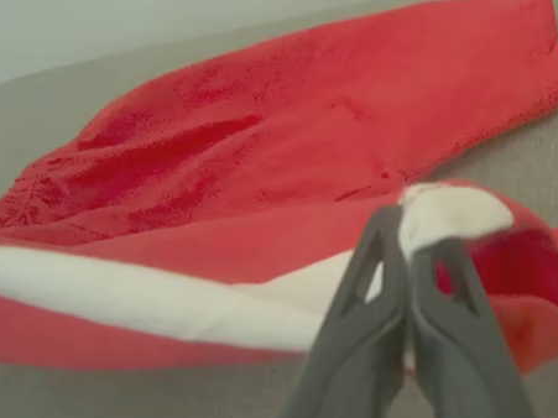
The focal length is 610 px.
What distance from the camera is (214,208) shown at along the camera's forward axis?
13.90 inches

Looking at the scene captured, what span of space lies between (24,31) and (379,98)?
0.740 metres

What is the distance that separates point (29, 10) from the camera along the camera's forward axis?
89.1 centimetres

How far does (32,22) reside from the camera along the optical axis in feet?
2.973

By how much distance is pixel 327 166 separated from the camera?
329 millimetres

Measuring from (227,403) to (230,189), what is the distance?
122 millimetres

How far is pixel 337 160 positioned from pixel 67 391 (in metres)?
0.181

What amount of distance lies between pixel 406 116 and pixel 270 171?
0.274 ft

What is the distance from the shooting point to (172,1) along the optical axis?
0.783 metres

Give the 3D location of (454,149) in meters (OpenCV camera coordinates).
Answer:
(0.089, -0.031, 0.301)

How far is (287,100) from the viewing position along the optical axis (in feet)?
1.234

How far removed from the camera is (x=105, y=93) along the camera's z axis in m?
0.567

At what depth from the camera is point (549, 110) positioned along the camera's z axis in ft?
0.960

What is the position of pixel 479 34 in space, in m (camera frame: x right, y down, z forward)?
(0.108, -0.096, 0.316)

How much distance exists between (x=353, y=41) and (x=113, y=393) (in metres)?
0.231

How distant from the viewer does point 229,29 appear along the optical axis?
776 mm

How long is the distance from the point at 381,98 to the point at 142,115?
171mm

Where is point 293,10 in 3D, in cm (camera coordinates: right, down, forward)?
(1.9, -23.0, 71.8)
